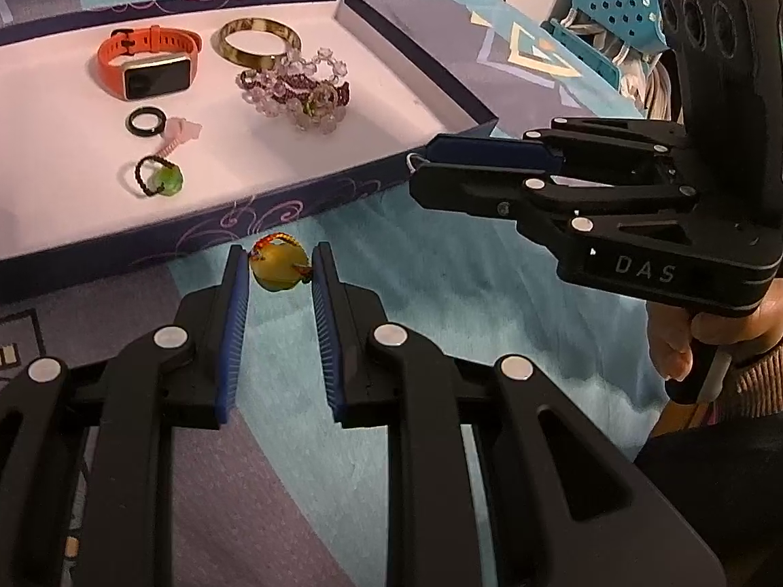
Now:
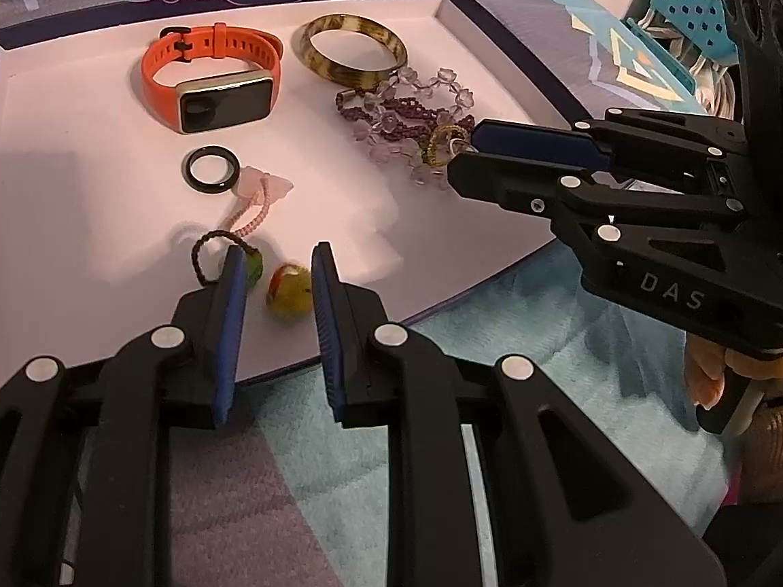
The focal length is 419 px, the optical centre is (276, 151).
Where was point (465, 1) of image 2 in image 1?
[357, 3]
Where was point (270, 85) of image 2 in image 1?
[189, 63]
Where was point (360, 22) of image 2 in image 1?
[266, 23]
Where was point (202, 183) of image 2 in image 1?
[139, 129]
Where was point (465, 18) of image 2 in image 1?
[357, 17]
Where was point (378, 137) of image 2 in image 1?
[270, 99]
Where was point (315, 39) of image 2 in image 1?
[229, 37]
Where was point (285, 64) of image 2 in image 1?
[204, 54]
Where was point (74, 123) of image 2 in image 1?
[47, 97]
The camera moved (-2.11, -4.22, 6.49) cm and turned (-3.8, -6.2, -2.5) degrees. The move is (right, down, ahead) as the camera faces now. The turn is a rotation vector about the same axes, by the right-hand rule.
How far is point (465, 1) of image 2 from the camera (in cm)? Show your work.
In image 1: (357, 3)
Lens distortion: too large to triangulate
Depth ≈ 25.9 cm
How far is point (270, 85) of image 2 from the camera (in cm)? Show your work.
In image 1: (189, 63)
Lens distortion: small
With the camera's turn undone = (189, 63) rotated by (3.8, 6.2, 2.5) degrees = (239, 32)
Disparity in y = 32 - 85 = -53 px
Pixels from centre = 32 - 151 = -119 px
Depth = (focal length · move down - pixels from centre · move ahead) / disparity = (419 · (-4.22) - (-119) · 6.49) / (-53) = (-1768.18 - (-772.31)) / (-53) = -995.87 / (-53) = 18.8 cm
